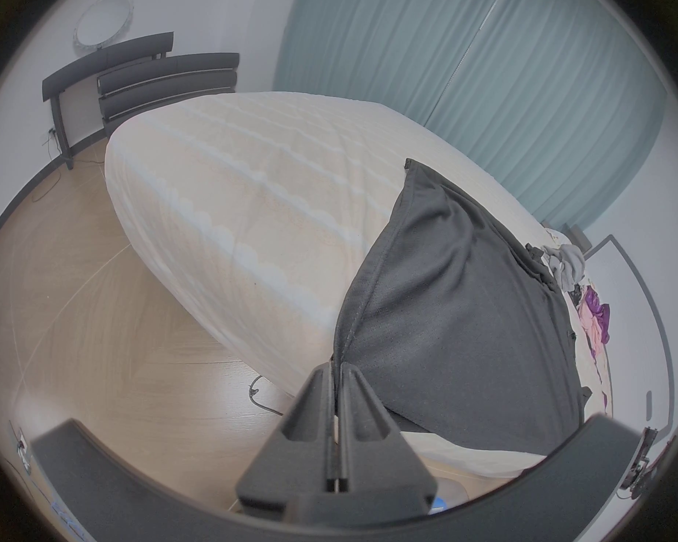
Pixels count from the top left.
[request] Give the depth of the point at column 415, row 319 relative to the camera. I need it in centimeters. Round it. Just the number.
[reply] 14
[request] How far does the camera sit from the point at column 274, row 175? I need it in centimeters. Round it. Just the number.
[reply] 19
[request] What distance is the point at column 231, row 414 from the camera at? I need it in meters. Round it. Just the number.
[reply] 0.35
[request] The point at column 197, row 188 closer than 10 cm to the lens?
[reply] no
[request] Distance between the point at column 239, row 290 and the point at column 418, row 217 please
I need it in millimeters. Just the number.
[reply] 201
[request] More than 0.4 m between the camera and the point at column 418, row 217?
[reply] no
